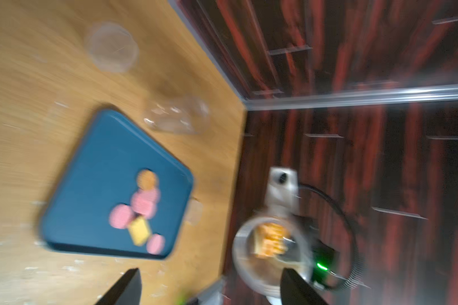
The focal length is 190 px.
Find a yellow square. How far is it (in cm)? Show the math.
Position in the image: (139, 228)
Opposite edges: (130, 234), (149, 227)
Size in the image = sqrt((149 - 130)**2 + (234 - 227)**2) = 20 px
Physical size ~ 4.2 cm
Depth = focal length * physical size / size in the image = 190 * 4.2 / 20 = 39.9 cm
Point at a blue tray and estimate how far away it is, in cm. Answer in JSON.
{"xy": [117, 150], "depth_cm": 34.5}
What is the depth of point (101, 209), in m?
0.332
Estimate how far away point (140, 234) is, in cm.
39.9
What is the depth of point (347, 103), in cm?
68.7
